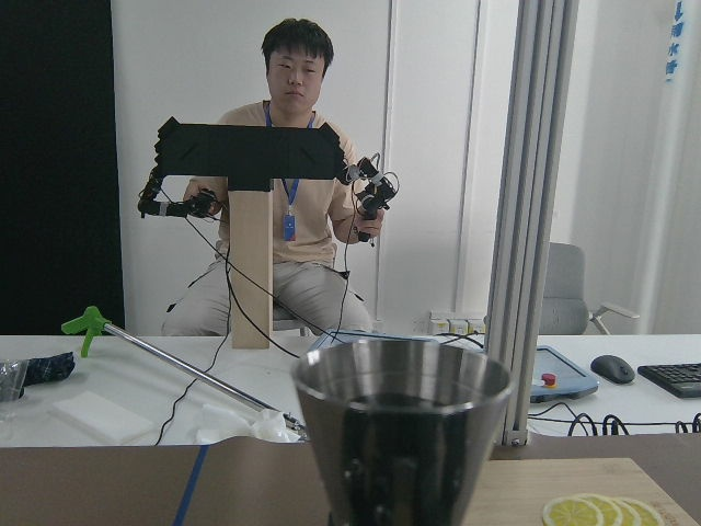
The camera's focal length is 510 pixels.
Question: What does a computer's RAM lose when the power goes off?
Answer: Its stored data

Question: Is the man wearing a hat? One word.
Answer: No

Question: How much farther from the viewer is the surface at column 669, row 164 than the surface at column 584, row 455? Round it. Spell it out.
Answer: One hundred sixty-four centimetres

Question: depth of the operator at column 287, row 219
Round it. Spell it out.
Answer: One hundred seventy-one centimetres

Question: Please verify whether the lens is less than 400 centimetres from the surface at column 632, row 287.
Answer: Yes

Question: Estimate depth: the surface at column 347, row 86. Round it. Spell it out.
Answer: Two hundred forty-five centimetres

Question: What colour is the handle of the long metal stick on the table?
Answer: The handle is green.

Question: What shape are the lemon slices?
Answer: Round and flat

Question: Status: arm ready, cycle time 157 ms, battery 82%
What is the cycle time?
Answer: 157 ms

